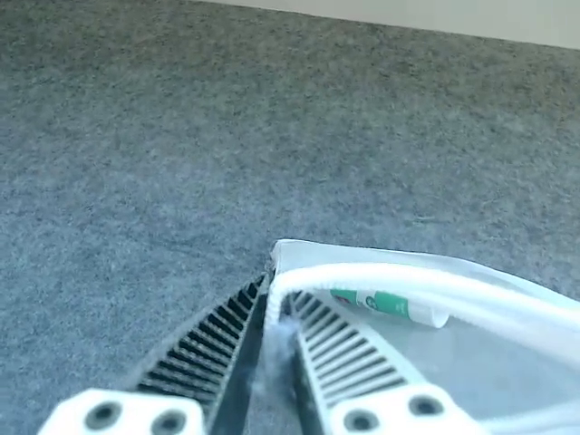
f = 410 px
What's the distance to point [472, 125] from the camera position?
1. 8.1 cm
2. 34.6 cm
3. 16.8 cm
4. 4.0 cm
2
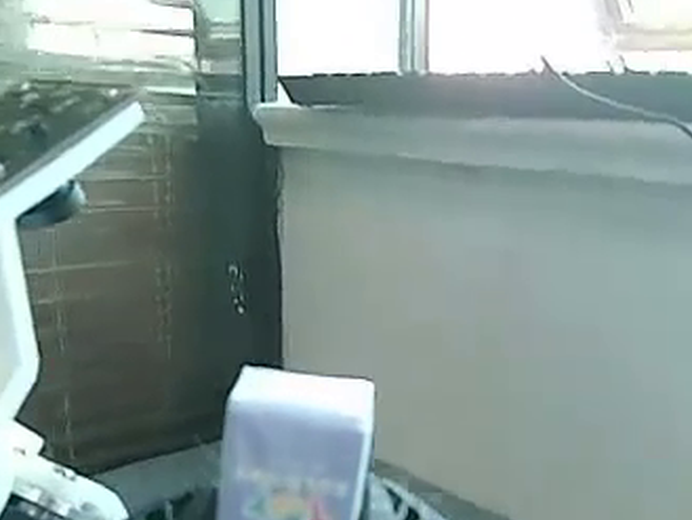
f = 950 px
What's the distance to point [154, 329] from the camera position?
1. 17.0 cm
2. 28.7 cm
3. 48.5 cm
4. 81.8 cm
4
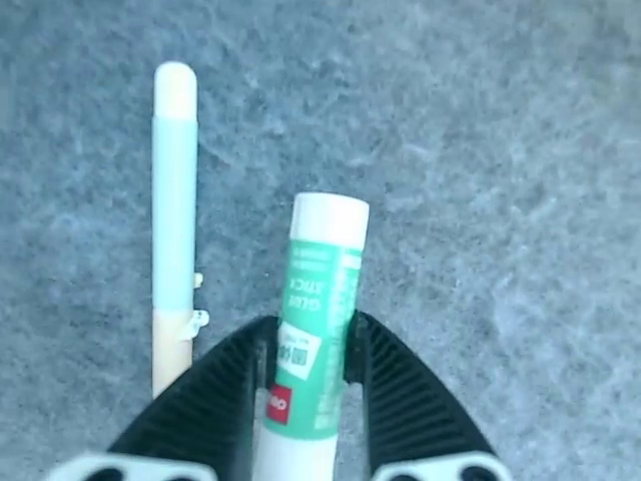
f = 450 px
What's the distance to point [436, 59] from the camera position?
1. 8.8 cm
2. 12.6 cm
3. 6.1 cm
2
